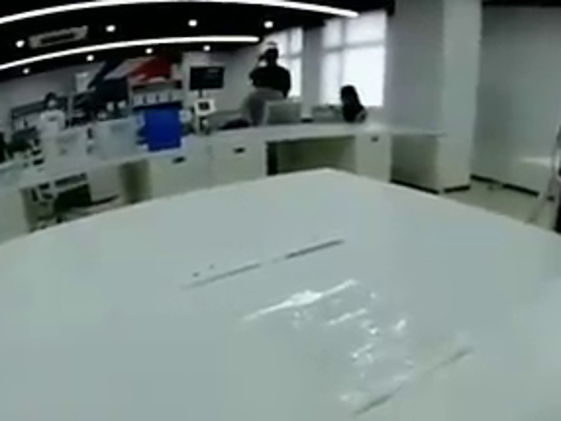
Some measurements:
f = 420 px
1. What is the distance between the camera and pixel (252, 390), in centimetres?
35.9 centimetres
2. distance from camera to pixel (246, 249), in centimetres?
71.8 centimetres
3. Is pixel (473, 51) located more distant from the camera compared to pixel (359, 206)?
yes
4. From the camera's point of view, is pixel (175, 239) more than 54 centimetres away?
yes
5. please estimate depth for pixel (102, 157)
Measure in centimetres.
250.6 centimetres
